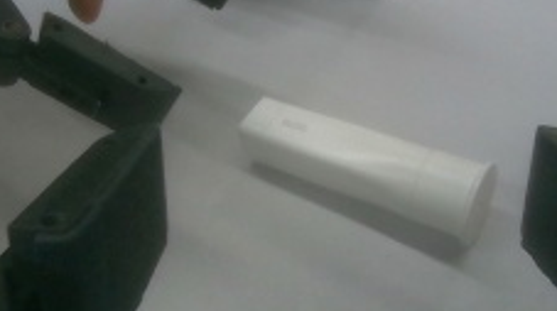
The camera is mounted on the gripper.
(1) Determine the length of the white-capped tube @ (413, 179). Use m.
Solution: around 0.089 metres
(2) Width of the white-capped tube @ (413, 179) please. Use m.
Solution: around 0.023 metres
